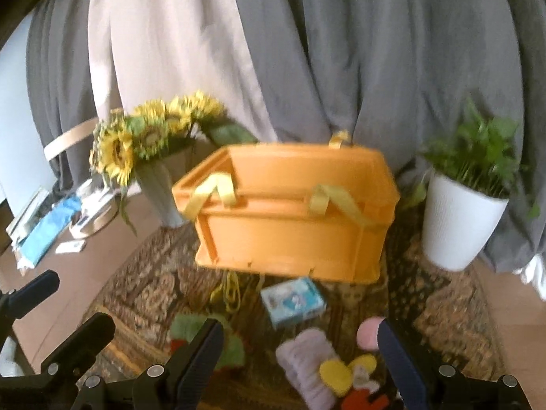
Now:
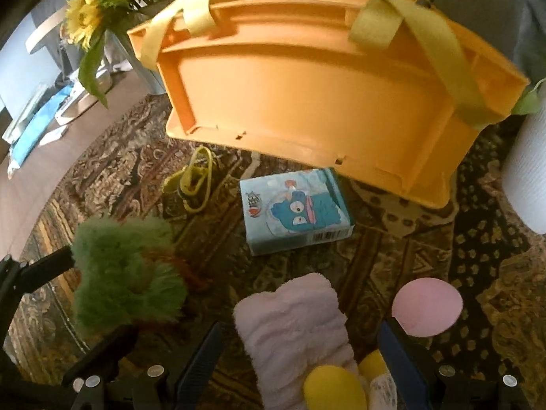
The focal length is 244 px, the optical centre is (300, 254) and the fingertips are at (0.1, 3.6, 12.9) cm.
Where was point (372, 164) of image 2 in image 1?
[330, 268]
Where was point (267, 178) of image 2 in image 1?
[275, 287]
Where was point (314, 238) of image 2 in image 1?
[307, 314]
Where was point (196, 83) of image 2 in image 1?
[219, 232]
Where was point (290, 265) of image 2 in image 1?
[296, 331]
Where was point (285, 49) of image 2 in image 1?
[274, 216]
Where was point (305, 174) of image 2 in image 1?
[294, 282]
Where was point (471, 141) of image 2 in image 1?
[381, 239]
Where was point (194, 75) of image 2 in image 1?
[218, 226]
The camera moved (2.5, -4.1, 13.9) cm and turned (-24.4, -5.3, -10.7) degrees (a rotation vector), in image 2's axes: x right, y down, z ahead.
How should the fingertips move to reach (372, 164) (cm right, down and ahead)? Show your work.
In image 1: (330, 268)
Lens distortion: small
With the camera's turn undone = (330, 268) rotated by (24.4, 5.3, 10.7) degrees = (363, 168)
Parallax in x = 363 - 372 = -9 px, too small to triangulate
Depth by eye ≈ 18.4 cm
Right of the camera ≈ 5.9 cm
Down from the camera ≈ -7.4 cm
From the fingertips = (right, down, depth) - fingertips = (5.9, -7.4, 18.4) - (0.1, 3.6, 12.9) = (5.8, -11.0, 5.5) cm
If I closed now, would that point be between the fingertips? no
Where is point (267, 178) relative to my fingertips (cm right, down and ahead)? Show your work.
In image 1: (275, 287)
Lens distortion: small
With the camera's turn undone = (275, 287) rotated by (24.4, 5.3, 10.7) degrees = (302, 178)
Parallax in x = 302 - 267 = 35 px
Pixels from centre = 302 - 300 = 2 px
Depth = (focal length × move right - pixels from centre × move ahead) / parallax = (244 × 2.5 - 2 × 13.9) / 35 = (610 - 27.8) / 35 = 582.2 / 35 = 16.6 cm
Right of the camera ≈ -2.4 cm
Down from the camera ≈ -5.4 cm
From the fingertips = (right, down, depth) - fingertips = (-2.4, -5.4, 16.6) - (0.1, 3.6, 12.9) = (-2.5, -9.0, 3.7) cm
If I closed now, would that point be between the fingertips? no
